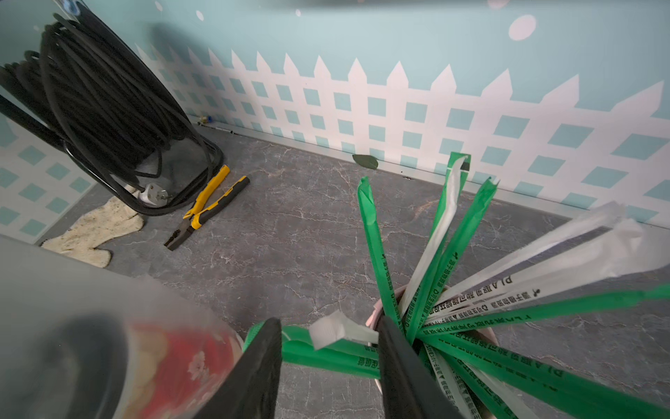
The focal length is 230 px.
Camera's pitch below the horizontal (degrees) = 57
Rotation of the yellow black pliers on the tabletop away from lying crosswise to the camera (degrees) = 40
